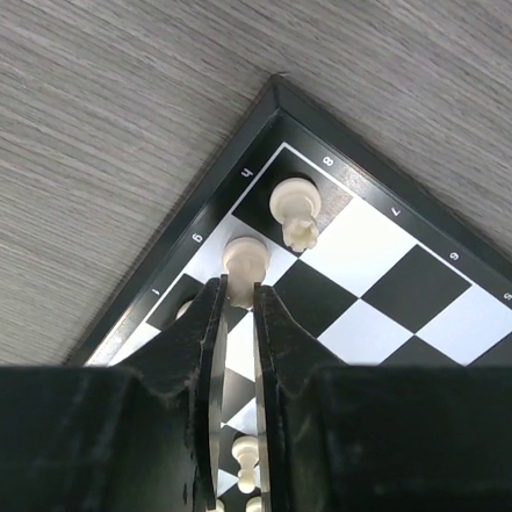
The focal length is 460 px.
(1) Someone wants to drag the board @ x=399, y=285 to the white pawn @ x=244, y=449. Do they drag it right or left in the picture?
Solution: left
(2) Should the board @ x=399, y=285 go down or up in the frame in order to reach the white pawn?
Solution: down
